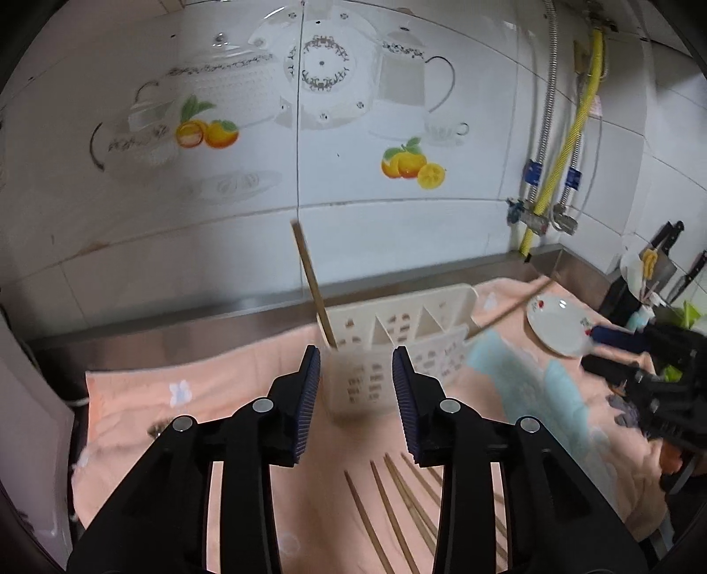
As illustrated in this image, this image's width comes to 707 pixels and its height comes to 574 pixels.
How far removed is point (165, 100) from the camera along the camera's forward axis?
165 mm

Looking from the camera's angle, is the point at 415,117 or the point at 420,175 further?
the point at 420,175

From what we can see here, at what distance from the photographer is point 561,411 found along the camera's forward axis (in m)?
0.303

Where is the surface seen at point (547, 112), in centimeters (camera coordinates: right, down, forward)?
(30.3, -27.4, 28.4)

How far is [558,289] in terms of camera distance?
50.6 cm

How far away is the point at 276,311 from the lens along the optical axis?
1.052 ft

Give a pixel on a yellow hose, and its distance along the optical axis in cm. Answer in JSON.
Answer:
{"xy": [554, 171], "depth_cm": 37.4}

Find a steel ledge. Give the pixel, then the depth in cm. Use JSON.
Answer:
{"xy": [176, 326], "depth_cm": 27.5}

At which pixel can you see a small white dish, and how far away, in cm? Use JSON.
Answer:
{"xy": [559, 326], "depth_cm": 45.2}

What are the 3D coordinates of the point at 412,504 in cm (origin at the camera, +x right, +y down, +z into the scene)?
(6.2, 23.8, 22.1)

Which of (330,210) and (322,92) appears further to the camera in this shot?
(330,210)

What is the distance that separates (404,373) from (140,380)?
0.380m

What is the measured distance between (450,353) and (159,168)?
372 millimetres

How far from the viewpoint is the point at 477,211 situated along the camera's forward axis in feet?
1.301

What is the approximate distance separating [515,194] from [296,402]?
0.488 metres

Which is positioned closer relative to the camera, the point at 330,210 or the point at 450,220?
the point at 330,210

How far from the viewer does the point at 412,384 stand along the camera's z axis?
93 mm

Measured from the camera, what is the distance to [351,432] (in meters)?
0.298

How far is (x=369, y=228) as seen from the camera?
34.0cm

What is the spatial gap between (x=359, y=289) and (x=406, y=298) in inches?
3.02

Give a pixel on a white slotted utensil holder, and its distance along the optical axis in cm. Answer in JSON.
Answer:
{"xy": [362, 371], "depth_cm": 25.3}
